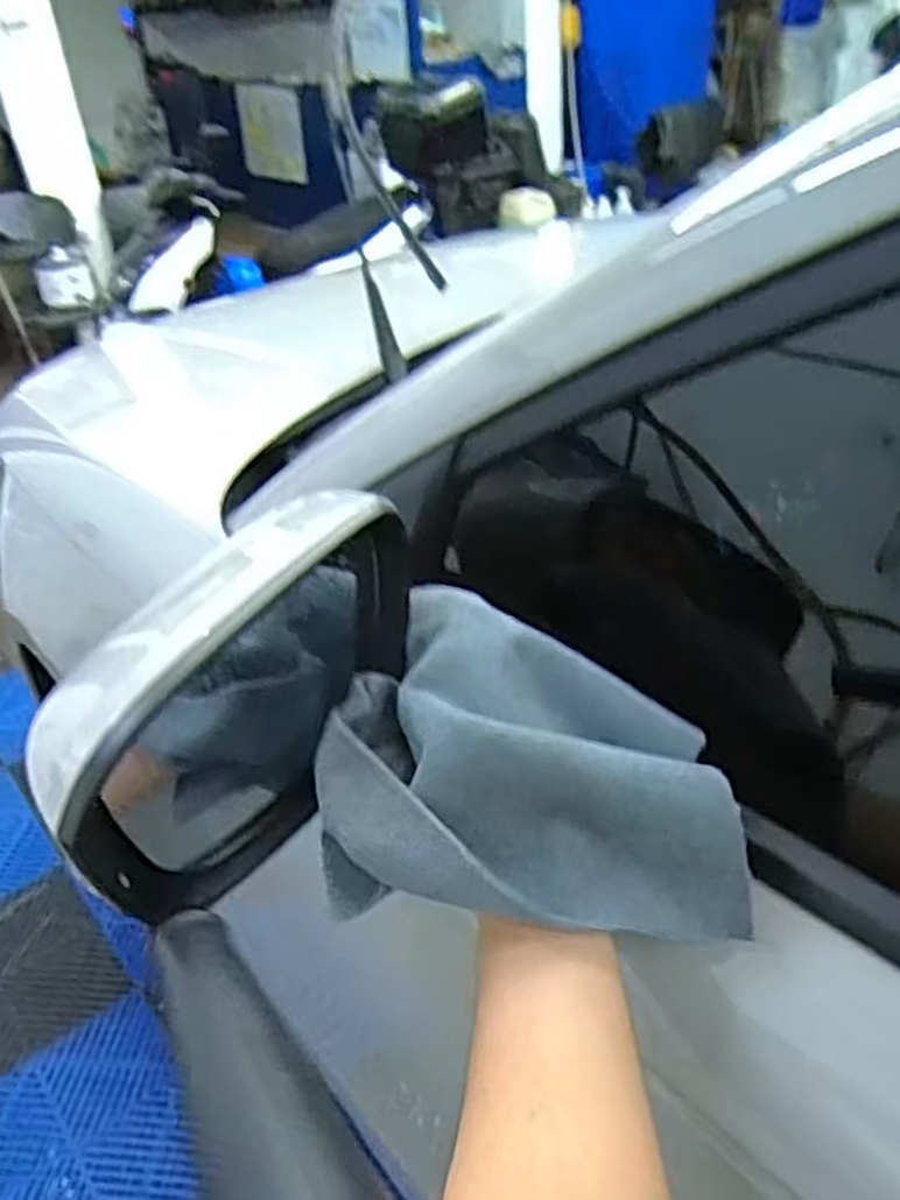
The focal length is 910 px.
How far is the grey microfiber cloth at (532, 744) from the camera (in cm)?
45.5
